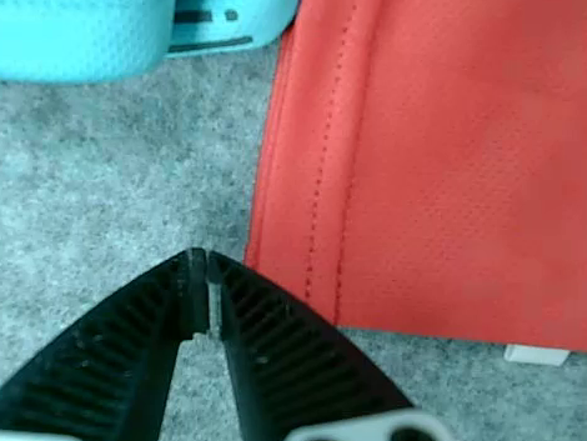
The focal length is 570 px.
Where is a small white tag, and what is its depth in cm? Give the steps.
Location: (536, 355)
Edges: (503, 352), (565, 358)
Size in the image = sqrt((565 - 503)**2 + (358 - 352)**2) = 62 px
Physical size ~ 1.5 cm
Depth = focal length * physical size / size in the image = 570 * 1.5 / 62 = 13.8 cm
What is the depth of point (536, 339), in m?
0.13
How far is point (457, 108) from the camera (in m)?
0.12
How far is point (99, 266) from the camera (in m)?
0.13
